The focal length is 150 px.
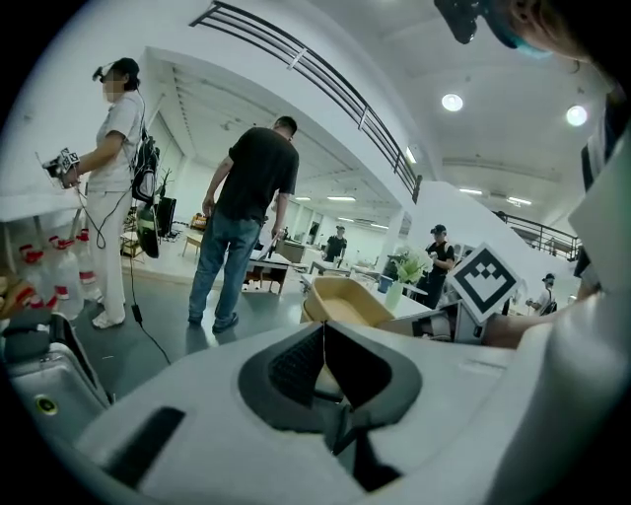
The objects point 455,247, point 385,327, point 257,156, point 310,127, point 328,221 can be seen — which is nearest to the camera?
point 385,327

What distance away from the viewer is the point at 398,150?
3.106 metres

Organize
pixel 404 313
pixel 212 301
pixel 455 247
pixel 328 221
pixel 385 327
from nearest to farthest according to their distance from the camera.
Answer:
pixel 385 327 → pixel 404 313 → pixel 212 301 → pixel 455 247 → pixel 328 221

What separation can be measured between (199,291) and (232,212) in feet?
2.158

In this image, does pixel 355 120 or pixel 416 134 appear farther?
pixel 416 134

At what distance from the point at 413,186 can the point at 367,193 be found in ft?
5.314

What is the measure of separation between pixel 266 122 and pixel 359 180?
2.510 meters

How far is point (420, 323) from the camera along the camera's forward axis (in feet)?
0.505

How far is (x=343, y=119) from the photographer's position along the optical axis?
6.071 feet

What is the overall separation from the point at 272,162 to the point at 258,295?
5.174ft

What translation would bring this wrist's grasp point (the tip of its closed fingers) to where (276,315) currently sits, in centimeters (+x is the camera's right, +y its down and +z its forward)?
(-49.3, 68.6, 142.7)

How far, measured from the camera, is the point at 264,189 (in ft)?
3.076

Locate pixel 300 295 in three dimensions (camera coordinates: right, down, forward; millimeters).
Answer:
(-310, 722, 2225)

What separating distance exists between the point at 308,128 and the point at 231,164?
5.234 feet

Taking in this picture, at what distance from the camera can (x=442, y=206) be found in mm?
3578

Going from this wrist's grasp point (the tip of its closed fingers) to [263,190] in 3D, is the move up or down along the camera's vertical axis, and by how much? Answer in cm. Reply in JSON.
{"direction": "up", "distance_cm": 44.4}

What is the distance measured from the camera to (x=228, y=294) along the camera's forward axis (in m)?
0.976

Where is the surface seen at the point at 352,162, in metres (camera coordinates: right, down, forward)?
(0.580, -1.565, 2.449)

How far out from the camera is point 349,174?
3.202 m

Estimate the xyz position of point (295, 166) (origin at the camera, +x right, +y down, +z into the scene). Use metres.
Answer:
(-0.189, -0.623, 1.033)

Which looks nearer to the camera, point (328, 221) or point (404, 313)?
point (404, 313)

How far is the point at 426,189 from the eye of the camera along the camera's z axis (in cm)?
399.8

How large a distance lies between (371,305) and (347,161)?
328.2 cm

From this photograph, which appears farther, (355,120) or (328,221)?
(328,221)

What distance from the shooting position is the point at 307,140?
8.186 feet

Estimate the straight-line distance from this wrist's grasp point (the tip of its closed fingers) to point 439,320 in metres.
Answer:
0.137

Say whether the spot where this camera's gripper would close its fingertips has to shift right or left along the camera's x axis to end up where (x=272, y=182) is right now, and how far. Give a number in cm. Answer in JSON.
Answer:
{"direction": "left", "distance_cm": 34.0}
